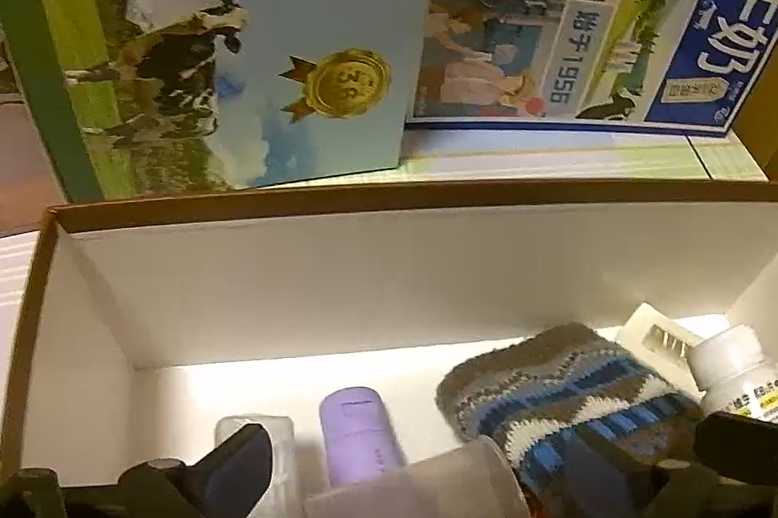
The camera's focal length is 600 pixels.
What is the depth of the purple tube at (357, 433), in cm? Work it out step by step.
Actual size ≈ 2.9 cm
Edges: (324, 443), (391, 424)
Apparent size = √((391 - 324)² + (443 - 424)²) = 70 px
Depth = focal length · actual size / apparent size = 600 · 2.9 / 70 = 24.9 cm
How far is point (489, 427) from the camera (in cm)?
23.3
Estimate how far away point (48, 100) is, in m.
0.24
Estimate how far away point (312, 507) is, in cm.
21.2
